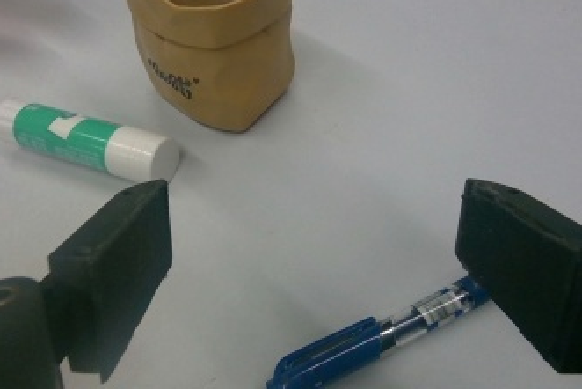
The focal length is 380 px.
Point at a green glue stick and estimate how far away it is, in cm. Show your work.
Position in the image: (116, 148)
Edge pixels: (79, 162), (91, 118)
Span in pixels = sqrt((91 - 79)^2 + (162 - 118)^2) = 46 px
True span ≈ 2.2 cm
Depth = focal length * true span / span in pixels = 380 * 2.2 / 46 = 18.2 cm
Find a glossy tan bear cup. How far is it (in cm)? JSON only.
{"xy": [210, 13], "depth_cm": 14.7}
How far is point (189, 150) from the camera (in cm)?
20.4
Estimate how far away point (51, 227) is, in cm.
18.3
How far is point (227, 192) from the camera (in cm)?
18.9
